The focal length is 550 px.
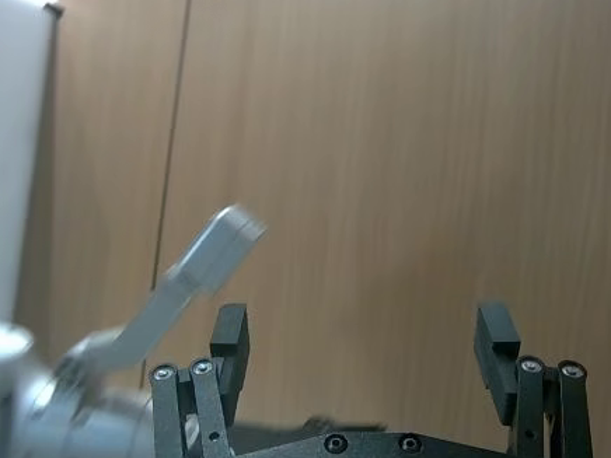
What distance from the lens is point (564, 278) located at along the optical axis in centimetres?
45.0

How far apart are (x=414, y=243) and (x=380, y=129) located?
122 millimetres

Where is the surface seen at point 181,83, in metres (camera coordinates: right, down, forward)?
(-0.168, -0.198, 0.744)

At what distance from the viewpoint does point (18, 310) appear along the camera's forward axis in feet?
3.20

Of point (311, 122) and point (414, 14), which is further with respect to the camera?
point (311, 122)

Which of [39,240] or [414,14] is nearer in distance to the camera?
[414,14]

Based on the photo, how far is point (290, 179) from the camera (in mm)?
626

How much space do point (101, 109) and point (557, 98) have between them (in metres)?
0.67

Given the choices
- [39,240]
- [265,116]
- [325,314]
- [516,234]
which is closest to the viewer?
[516,234]

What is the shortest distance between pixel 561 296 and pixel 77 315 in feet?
2.31

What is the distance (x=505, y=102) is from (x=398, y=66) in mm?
119

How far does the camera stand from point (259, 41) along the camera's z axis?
66.0 centimetres

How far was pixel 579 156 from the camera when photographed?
444 millimetres

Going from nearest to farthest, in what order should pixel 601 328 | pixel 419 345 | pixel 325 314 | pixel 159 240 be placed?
pixel 601 328, pixel 419 345, pixel 325 314, pixel 159 240

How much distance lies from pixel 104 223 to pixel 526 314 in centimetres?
61.6

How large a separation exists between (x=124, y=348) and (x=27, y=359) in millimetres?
58

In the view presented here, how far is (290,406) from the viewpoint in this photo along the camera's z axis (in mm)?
616

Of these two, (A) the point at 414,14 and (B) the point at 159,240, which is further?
(B) the point at 159,240

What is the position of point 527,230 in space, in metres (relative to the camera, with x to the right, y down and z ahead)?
(0.192, 0.001, 0.469)

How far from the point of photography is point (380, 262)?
555 mm

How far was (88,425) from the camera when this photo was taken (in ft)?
0.97

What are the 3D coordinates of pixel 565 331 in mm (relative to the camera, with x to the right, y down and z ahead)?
(214, 84, 449)

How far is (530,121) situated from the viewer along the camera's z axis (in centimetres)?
46.8
